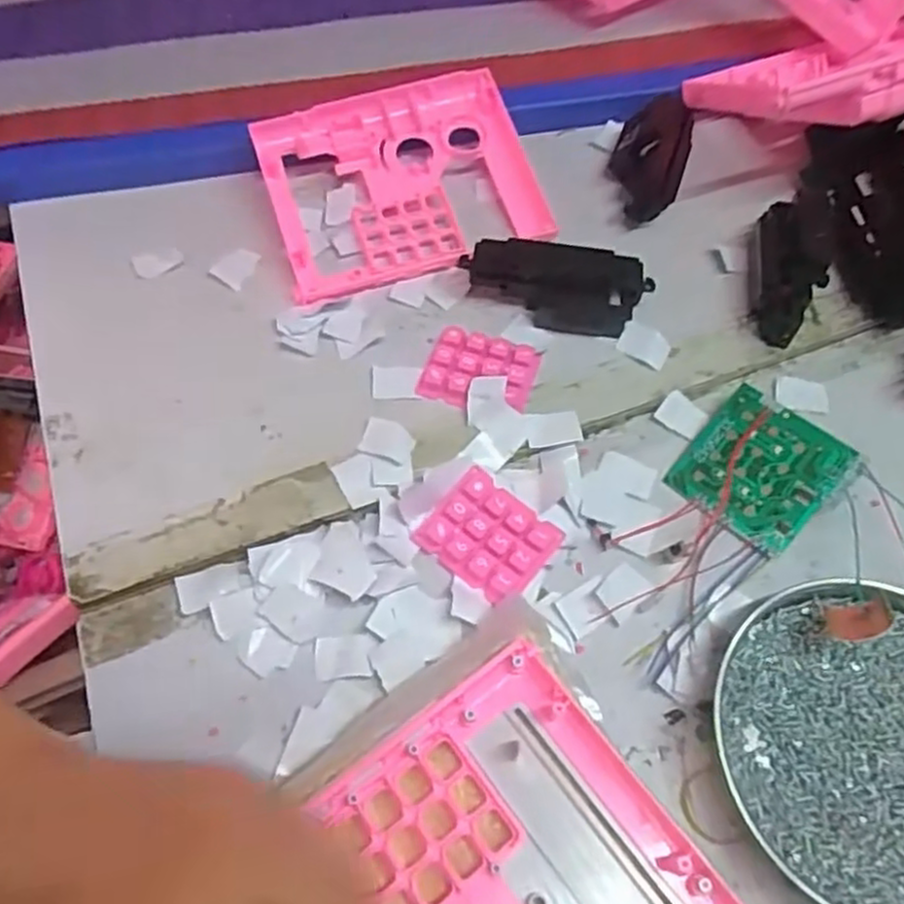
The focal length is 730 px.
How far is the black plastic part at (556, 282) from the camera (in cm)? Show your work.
Edges: (457, 262), (654, 290)
Physical span ≈ 11.3 cm
Span in the image = √((654 - 457)² + (290 - 262)²) = 199 px
Distance from the camera = focal length · physical span / span in the image = 730 · 11.3 / 199 = 41.5 cm
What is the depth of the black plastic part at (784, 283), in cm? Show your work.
Edges: (785, 201), (785, 348)
Physical span ≈ 8.7 cm
Span in the image = 348 - 201 = 147 px
Distance from the camera = focal length · physical span / span in the image = 730 · 8.7 / 147 = 43.2 cm
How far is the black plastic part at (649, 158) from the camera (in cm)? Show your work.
Edges: (678, 90), (630, 224)
Physical span ≈ 9.5 cm
Span in the image = √((678 - 630)² + (224 - 90)²) = 142 px
Distance from the camera = focal length · physical span / span in the image = 730 · 9.5 / 142 = 48.8 cm
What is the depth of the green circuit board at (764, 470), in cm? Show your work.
Edges: (701, 429), (818, 511)
Physical span ≈ 7.4 cm
Span in the image = √((818 - 701)² + (511 - 429)²) = 143 px
Distance from the camera = focal length · physical span / span in the image = 730 · 7.4 / 143 = 37.8 cm
